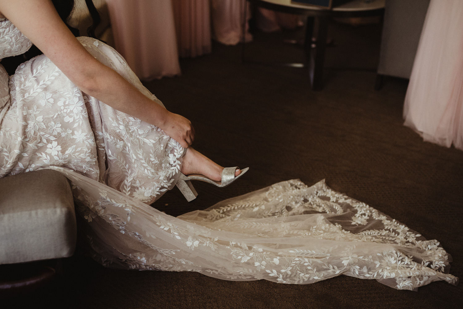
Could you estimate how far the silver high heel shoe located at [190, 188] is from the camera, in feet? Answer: 5.8ft
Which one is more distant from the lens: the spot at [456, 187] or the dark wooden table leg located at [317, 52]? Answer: the dark wooden table leg located at [317, 52]
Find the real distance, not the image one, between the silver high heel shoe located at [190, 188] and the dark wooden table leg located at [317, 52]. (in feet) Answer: 4.7ft
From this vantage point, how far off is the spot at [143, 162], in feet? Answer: 5.3ft
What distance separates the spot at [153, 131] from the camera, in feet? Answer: 5.3ft
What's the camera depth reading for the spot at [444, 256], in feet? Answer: 5.7ft
